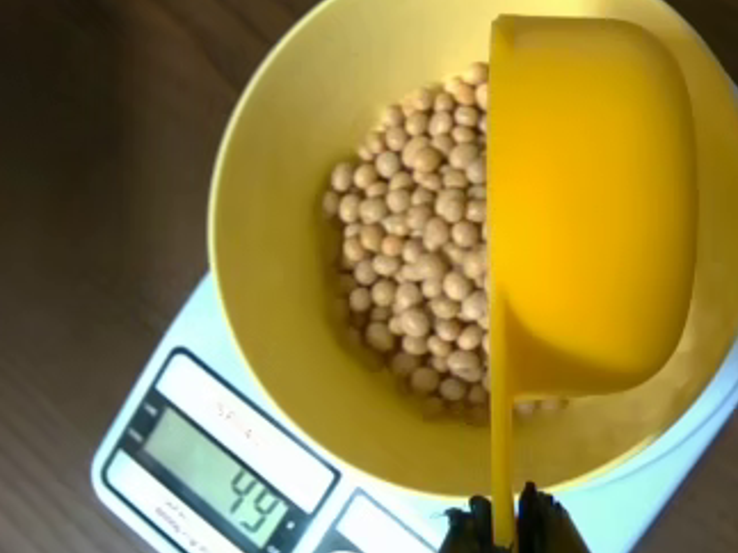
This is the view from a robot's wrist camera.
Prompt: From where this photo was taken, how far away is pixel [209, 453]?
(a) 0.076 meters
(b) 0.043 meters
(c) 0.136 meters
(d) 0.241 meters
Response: (d) 0.241 meters

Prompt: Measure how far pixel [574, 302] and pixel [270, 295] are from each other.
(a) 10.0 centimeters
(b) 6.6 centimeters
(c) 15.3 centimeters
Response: (a) 10.0 centimeters

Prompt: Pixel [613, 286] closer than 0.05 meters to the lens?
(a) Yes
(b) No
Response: (b) No

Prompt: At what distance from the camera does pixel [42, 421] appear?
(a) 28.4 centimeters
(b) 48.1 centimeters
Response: (a) 28.4 centimeters

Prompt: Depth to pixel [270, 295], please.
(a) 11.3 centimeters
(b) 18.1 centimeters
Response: (b) 18.1 centimeters

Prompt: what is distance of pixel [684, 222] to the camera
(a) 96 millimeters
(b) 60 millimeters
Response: (a) 96 millimeters

